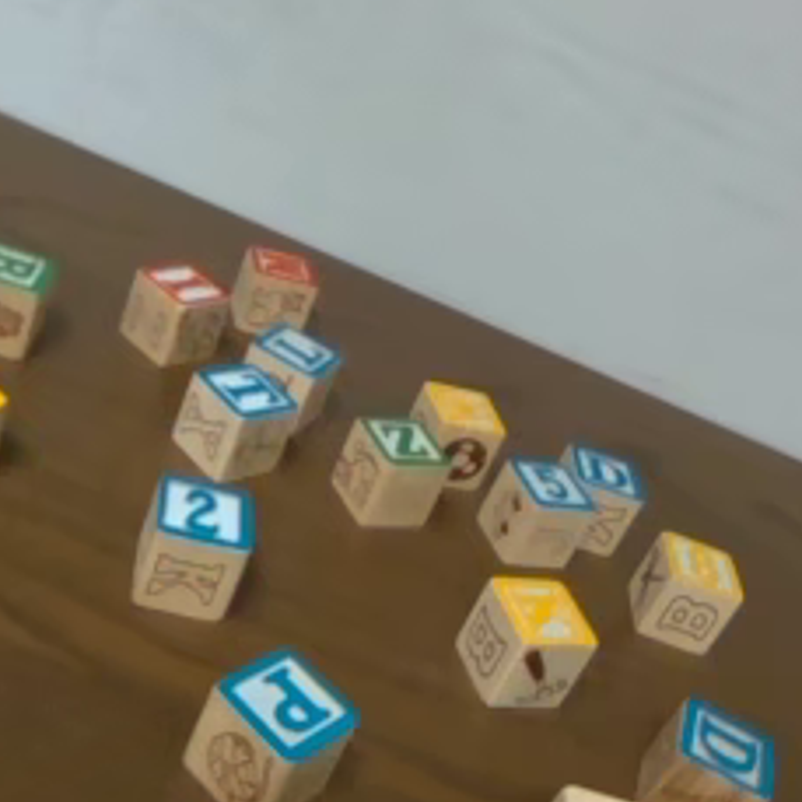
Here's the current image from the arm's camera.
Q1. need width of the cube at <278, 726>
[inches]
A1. 1.6 in

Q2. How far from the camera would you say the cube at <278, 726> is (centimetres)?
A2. 28.9 cm

